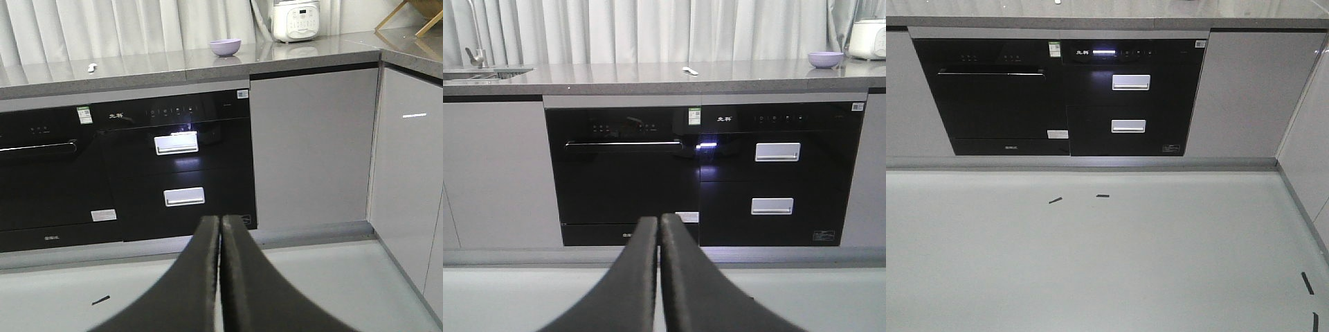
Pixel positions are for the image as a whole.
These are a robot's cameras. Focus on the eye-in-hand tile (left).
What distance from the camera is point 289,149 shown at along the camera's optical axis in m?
1.34

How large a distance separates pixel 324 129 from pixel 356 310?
656 millimetres

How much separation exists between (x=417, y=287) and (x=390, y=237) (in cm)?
20.6

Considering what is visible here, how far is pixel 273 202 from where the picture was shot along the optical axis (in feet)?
4.76

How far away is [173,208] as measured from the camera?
1.45m

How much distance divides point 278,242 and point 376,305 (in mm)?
468

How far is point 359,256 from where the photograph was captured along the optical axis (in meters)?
1.48

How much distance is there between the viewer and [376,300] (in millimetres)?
1259

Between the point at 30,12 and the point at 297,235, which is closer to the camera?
the point at 297,235

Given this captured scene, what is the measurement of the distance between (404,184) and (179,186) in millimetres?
813

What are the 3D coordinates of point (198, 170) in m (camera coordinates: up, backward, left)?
(-0.060, -1.379, 0.088)

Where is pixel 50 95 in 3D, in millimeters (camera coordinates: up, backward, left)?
(213, -1238, 606)

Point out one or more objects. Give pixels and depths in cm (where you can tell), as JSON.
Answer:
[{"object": "bowl", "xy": [225, 46], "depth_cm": 135.7}, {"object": "white cooker", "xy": [297, 19], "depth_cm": 154.1}, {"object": "spoon", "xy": [92, 67]}]

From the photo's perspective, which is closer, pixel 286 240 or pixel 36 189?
pixel 36 189

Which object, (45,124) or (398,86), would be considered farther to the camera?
(45,124)

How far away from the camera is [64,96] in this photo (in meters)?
1.24

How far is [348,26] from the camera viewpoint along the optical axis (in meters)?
1.75

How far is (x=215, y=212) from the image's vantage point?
1.46 meters
